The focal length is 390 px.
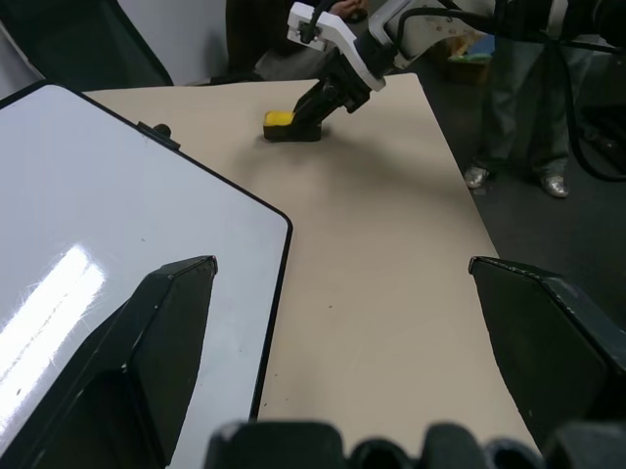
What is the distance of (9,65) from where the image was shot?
2.606 ft

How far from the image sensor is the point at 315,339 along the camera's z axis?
23.7cm

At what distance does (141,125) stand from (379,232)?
0.656 feet

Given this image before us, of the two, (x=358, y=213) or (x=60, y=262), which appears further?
(x=358, y=213)

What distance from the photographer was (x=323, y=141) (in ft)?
1.466

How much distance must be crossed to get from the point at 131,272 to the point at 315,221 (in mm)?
164

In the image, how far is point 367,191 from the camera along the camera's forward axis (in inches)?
14.24

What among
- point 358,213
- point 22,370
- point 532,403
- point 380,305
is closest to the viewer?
point 532,403

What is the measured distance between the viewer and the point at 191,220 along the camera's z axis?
0.838 ft

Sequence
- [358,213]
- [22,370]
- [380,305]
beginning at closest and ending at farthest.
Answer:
1. [22,370]
2. [380,305]
3. [358,213]

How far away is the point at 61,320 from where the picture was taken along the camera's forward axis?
0.168m

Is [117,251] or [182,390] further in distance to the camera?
[117,251]

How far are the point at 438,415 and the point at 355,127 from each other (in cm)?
35.3

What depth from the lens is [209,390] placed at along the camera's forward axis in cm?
19.0

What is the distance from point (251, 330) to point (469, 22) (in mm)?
297

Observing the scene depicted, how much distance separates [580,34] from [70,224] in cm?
36.8

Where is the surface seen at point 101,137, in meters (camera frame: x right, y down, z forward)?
(-0.141, -0.067, 0.254)

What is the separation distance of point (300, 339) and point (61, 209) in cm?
15.2

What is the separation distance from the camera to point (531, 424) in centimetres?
7.5

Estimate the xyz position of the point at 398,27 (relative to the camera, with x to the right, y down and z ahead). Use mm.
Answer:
(79, -195, 353)

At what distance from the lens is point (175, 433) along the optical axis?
0.073 m

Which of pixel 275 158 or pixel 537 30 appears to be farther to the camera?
pixel 275 158

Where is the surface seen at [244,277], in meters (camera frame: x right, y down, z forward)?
(-0.045, 0.026, 0.252)
